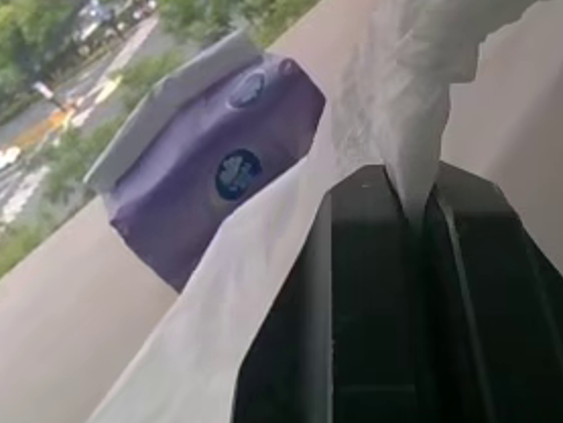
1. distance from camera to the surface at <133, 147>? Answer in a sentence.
Relative to the camera, the surface at <133, 147> sits at a depth of 37.9 cm.
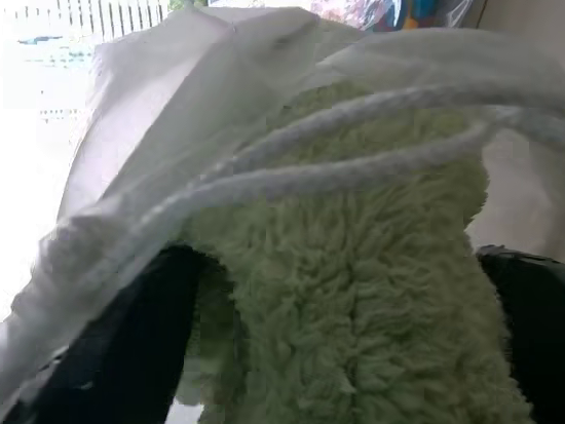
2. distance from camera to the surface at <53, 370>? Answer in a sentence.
Relative to the camera, the surface at <53, 370> sits at a depth of 6.1 cm.
